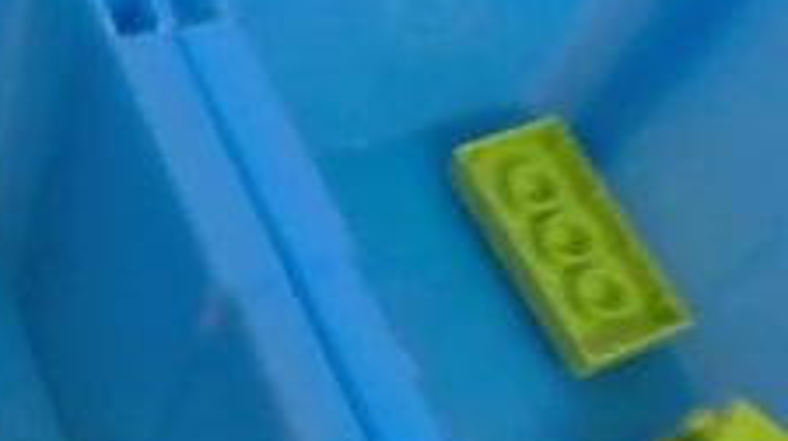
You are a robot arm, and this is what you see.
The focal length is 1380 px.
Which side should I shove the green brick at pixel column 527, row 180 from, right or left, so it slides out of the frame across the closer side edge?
Left.

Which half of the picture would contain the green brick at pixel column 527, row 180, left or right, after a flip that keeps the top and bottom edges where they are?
Left.

